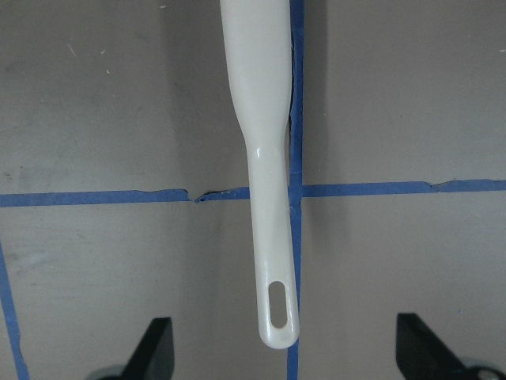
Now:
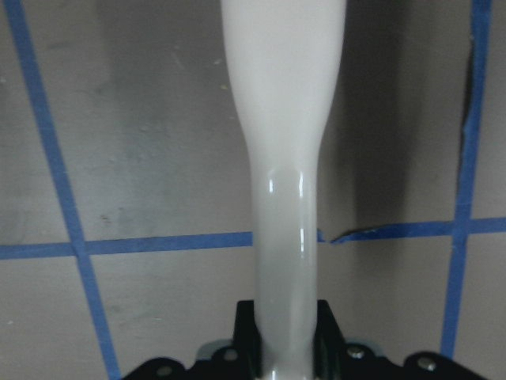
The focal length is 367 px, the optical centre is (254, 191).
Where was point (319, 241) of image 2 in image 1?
[187, 200]
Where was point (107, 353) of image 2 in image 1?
[5, 300]
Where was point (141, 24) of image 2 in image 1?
[42, 20]
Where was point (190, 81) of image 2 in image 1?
[80, 66]
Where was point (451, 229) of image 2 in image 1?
[289, 193]
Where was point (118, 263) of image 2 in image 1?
[17, 215]
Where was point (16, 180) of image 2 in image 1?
out of view
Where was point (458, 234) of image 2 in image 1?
[294, 198]
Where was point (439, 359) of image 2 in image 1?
on the gripper
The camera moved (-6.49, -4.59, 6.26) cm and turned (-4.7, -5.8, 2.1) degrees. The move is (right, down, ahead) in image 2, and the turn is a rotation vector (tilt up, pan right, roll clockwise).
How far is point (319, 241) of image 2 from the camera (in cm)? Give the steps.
Match in image 1: (187, 200)
Lens distortion: small
Corrected for the turn = (187, 200) rotated by (4.7, 5.8, -2.1) degrees = (225, 172)
Disparity in x = 225 - 319 = -94 px
Pixels from centre = 225 - 254 = -29 px
Depth = (focal length * move right - pixels from centre * move ahead) / disparity = (367 * (-6.49) - (-29) * 6.26) / (-94) = (-2381.83 - (-181.54)) / (-94) = -2200.29 / (-94) = 23.4 cm
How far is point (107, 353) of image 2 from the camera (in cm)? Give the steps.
Match in image 1: (5, 300)
Lens distortion: small
Corrected for the turn = (5, 300) rotated by (4.7, 5.8, -2.1) degrees = (64, 270)
Disparity in y = 270 - 353 = -83 px
Pixels from centre = 270 - 191 = 79 px
Depth = (focal length * move down - pixels from centre * move ahead) / disparity = (367 * (-4.59) - 79 * 6.26) / (-83) = (-1684.53 - 494.54) / (-83) = -2179.07 / (-83) = 26.3 cm
